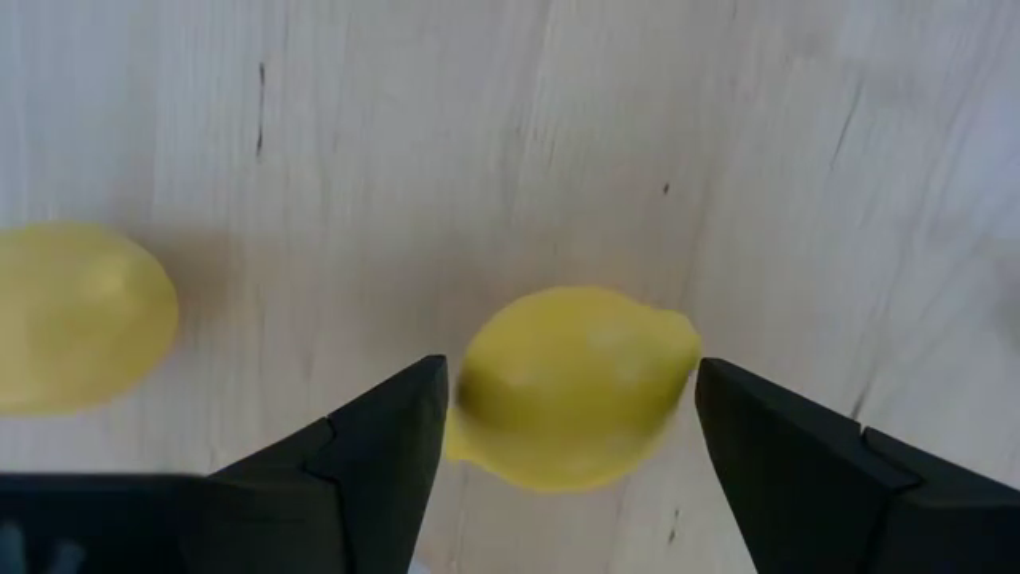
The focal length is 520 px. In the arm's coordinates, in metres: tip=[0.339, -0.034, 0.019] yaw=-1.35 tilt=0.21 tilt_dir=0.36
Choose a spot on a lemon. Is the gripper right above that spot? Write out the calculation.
Lemon: pixel (576, 383)
Where the gripper would land: (562, 382)
Offset right in the picture ≈ 0.002 m
Offset up in the picture ≈ 0.003 m
Picture right, in the arm's axes = (cos(yaw), sin(yaw)) = (cos(-1.35), sin(-1.35)) = (0.219, -0.976)
Picture up, in the arm's axes = (-sin(yaw), cos(yaw)) = (0.976, 0.219)
Move = offset right × picture right + offset up × picture up = 0.002 × (0.219, -0.976) + 0.003 × (0.976, 0.219) = (0.003, -0.001) m
Target = tip + move = (0.339, -0.034) + (0.003, -0.001) = (0.342, -0.035) m
Distance to move = √(0.003² + (-0.001)²) = 0.003 m
Lined up (within 0.02 m)? 0.003 < 0.02, so yes
